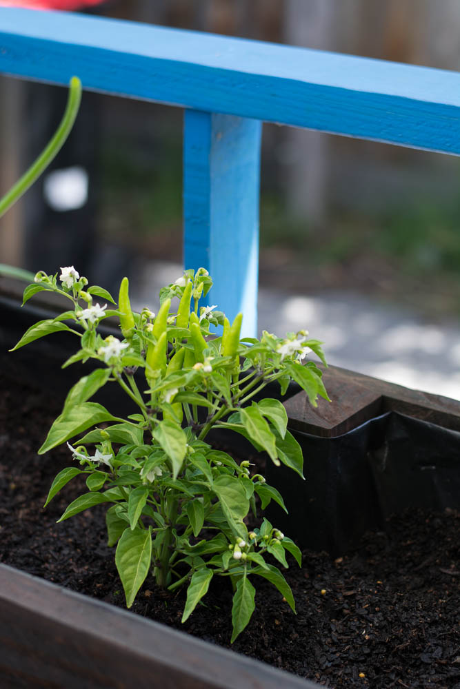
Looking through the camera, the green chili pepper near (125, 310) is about 92 cm away.
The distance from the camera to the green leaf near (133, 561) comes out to 90 cm.
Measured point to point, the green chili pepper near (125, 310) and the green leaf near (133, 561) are 19 cm apart.
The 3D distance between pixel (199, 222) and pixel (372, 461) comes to 27 cm.
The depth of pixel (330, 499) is 105 cm.
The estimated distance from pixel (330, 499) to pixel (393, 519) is 9 cm.
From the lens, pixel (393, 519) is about 111 cm away.
